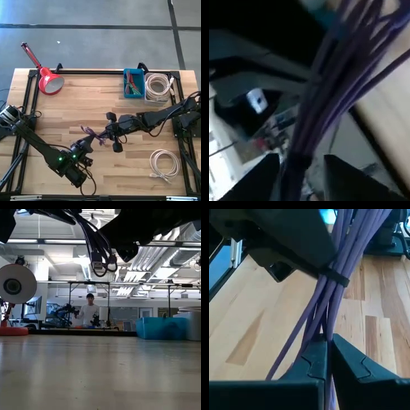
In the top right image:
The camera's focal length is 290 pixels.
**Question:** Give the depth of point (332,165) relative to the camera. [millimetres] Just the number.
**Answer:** 95

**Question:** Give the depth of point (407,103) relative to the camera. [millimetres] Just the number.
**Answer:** 428

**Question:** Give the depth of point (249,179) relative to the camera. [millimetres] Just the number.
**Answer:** 78

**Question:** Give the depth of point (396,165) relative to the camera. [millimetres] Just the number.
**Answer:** 566

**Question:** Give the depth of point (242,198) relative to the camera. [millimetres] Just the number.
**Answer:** 66

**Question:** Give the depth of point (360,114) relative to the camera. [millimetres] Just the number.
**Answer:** 622

